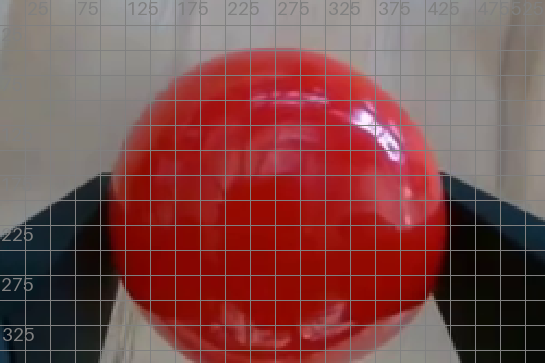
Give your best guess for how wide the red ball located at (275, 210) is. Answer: 4.9 centimetres
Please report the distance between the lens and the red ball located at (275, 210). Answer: 7.7 centimetres
